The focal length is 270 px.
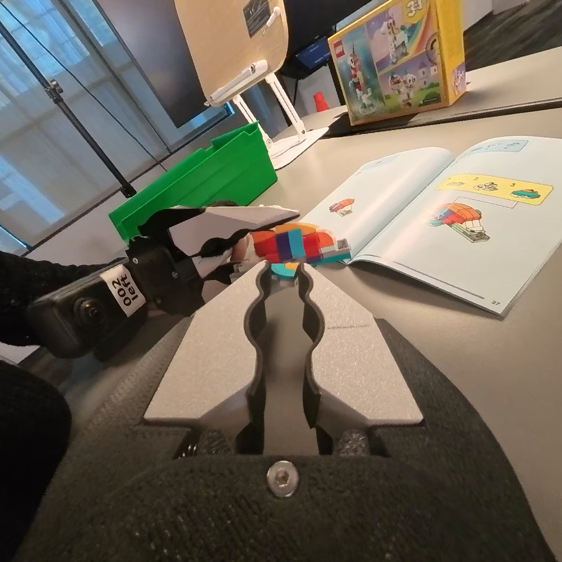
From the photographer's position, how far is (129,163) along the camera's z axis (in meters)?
2.636

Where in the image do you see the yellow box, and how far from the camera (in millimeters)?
[401, 55], 396 millimeters

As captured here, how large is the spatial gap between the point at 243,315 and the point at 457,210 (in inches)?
7.83

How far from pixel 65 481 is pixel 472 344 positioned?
0.576 feet

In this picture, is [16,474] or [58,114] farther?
[58,114]

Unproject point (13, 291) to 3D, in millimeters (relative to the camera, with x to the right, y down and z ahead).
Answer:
(-295, 13, 310)

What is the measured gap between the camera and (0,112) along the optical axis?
219.1 centimetres

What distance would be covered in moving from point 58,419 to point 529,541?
1.164ft

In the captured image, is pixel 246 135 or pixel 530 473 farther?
pixel 246 135

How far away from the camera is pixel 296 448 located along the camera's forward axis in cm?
15.3

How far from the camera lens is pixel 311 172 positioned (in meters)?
0.474

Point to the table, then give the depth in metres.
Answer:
(489,386), 0.130 metres

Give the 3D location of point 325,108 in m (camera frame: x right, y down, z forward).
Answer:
(0.250, -0.930, 1.504)

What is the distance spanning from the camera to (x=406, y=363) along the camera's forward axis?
0.251 feet

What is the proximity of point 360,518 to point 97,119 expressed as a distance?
3207 mm

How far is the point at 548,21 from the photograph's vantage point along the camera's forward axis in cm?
260.1

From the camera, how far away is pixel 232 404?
0.067 metres

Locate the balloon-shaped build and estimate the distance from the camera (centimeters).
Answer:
[295, 245], 16.2 centimeters

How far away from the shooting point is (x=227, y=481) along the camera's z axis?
4.9cm

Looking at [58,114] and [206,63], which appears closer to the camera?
[206,63]

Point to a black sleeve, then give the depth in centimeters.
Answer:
(2, 281), 30.5 centimeters
